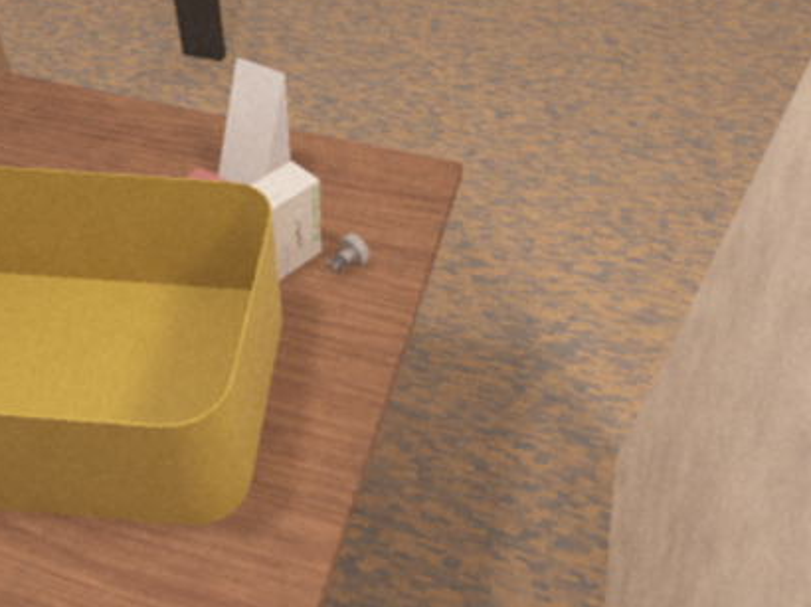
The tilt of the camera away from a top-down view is 41°.
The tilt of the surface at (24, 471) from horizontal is 90°.
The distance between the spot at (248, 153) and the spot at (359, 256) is 0.196 metres.
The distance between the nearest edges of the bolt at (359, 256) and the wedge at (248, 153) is 0.127 metres.
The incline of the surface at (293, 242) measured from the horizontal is 90°.
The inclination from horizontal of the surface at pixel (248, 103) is 66°.
